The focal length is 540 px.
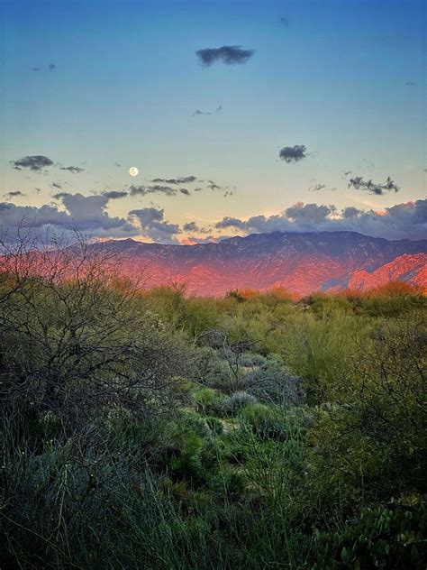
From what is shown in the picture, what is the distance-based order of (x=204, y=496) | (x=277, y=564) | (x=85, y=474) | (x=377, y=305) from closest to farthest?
(x=277, y=564)
(x=85, y=474)
(x=204, y=496)
(x=377, y=305)

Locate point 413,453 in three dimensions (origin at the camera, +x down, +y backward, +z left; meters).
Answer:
(1.48, -4.78, -1.76)

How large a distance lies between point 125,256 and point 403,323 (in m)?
6.47

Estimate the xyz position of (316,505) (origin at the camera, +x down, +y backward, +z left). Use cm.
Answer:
(192, -473, -90)

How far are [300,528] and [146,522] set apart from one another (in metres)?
1.37

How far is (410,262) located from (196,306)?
21.1 m

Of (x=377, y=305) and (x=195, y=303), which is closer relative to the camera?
(x=195, y=303)

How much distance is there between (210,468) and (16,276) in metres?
4.07

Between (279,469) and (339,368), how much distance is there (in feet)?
22.8

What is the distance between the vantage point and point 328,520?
15.9 ft

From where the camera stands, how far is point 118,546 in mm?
3686

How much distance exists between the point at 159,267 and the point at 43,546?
54.3 ft

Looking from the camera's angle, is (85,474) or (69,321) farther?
(69,321)

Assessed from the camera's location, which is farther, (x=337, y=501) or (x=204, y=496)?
(x=204, y=496)

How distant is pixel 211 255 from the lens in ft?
201

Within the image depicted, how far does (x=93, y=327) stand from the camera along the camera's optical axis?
804cm

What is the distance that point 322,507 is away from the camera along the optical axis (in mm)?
5188

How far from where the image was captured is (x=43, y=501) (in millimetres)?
4348

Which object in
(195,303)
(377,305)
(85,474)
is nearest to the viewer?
(85,474)

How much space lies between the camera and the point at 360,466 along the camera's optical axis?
4887mm

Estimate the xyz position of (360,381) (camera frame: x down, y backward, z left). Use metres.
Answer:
(1.03, -5.81, -1.58)

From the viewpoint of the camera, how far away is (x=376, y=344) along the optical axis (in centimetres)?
940

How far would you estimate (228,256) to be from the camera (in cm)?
6919
